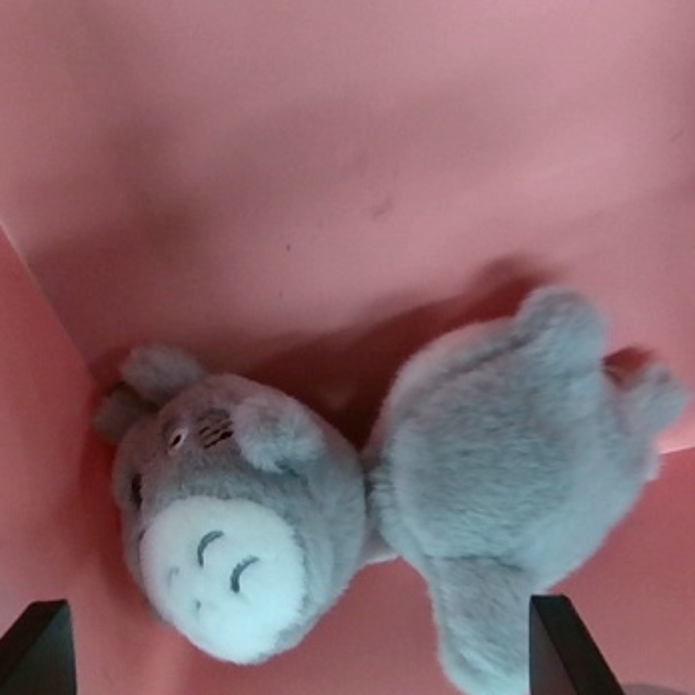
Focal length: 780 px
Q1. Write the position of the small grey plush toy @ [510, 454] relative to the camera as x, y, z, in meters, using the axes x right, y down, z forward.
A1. (0.042, 0.033, 0.206)

